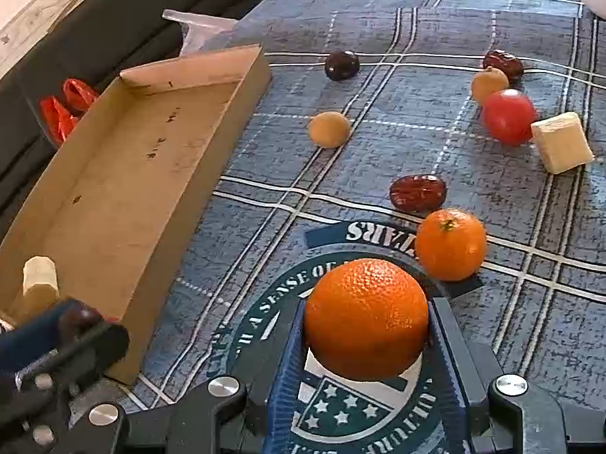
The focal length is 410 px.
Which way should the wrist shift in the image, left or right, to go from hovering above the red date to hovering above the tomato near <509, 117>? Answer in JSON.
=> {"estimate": "right"}
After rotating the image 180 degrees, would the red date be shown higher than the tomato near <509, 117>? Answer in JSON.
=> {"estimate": "yes"}
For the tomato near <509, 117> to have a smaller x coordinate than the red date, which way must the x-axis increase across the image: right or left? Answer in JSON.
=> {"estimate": "left"}
